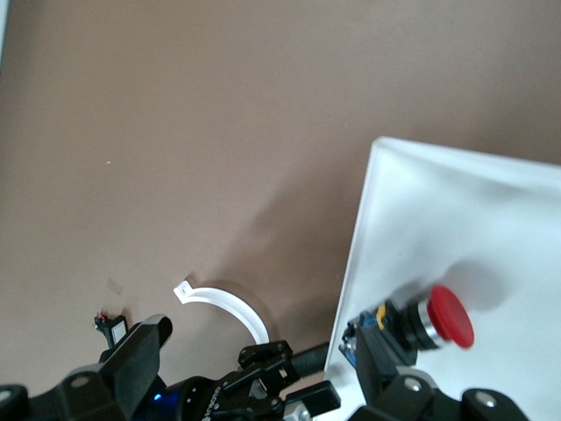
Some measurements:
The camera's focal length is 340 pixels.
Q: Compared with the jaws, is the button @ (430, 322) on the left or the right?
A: right
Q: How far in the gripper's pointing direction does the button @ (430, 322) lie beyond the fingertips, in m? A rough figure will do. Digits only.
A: 0.04
